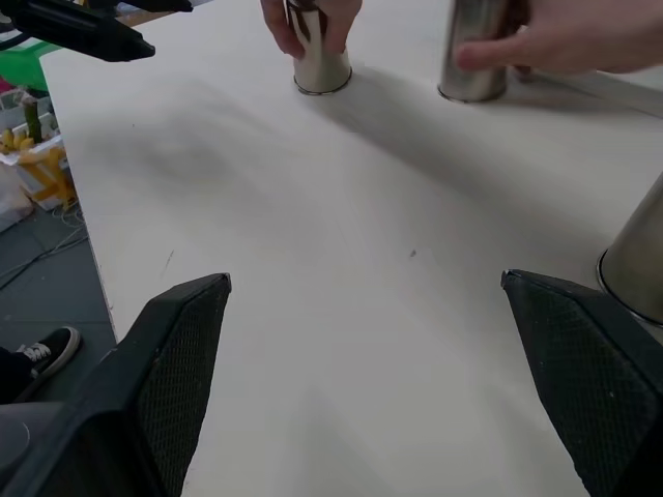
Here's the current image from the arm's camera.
pixel <546, 315>/pixel <443, 262> farther from lens:
pixel <443, 262>
spatial distance pixel <200, 402> to pixel <232, 185> (cm):
26
pixel <211, 204> distance to camera (cm):
31
pixel <71, 137> distance to camera (cm):
42
